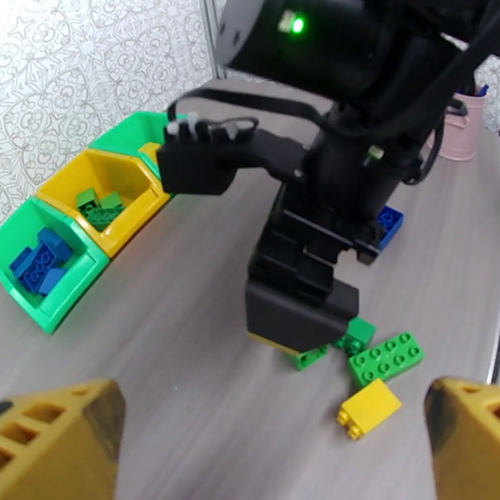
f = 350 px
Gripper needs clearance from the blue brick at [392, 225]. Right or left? Left.
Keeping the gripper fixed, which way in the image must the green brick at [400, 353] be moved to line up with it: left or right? Left.
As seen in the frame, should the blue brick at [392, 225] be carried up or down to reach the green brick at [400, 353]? Down.
